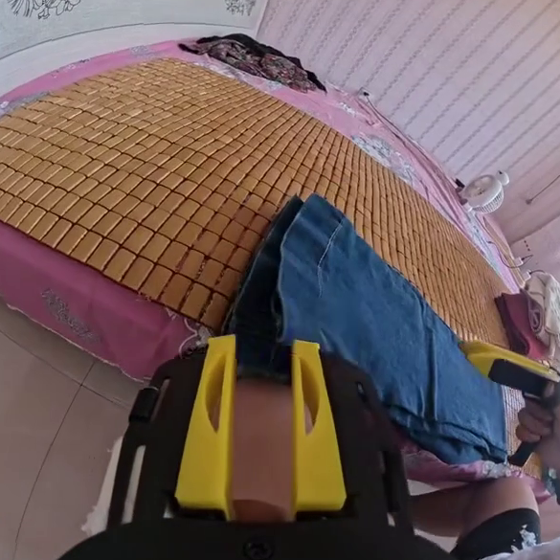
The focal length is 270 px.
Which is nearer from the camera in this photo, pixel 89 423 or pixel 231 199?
pixel 231 199

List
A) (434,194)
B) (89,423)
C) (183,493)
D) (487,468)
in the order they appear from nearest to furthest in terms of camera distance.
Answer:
(183,493) → (487,468) → (89,423) → (434,194)

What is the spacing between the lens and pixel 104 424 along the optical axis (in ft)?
1.994

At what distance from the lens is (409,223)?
31.23 inches

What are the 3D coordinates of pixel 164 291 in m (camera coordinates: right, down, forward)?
(-0.137, 0.010, 0.304)

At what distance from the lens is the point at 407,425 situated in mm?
324

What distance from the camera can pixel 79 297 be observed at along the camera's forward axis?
30.8 centimetres

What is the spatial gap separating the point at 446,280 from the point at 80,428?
117.3cm

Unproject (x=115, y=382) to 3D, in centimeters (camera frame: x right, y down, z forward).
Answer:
(-50.9, 29.4, 68.9)

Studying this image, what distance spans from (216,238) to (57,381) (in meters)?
0.711

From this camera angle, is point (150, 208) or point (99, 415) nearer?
point (150, 208)

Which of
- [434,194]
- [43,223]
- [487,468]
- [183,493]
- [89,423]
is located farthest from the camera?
[434,194]

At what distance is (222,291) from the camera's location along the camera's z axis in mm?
338

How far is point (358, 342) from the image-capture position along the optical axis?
0.345 meters

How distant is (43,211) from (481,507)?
1.121 metres

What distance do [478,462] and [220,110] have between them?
3.545 feet

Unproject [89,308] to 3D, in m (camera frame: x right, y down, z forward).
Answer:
(-0.268, 0.029, 0.322)

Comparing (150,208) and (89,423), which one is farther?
(89,423)

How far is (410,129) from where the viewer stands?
194.0 cm

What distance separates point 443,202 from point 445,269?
65.2 centimetres

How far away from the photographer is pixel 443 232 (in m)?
0.944

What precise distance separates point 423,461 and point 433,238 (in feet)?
2.280

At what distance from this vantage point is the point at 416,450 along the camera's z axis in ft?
1.224
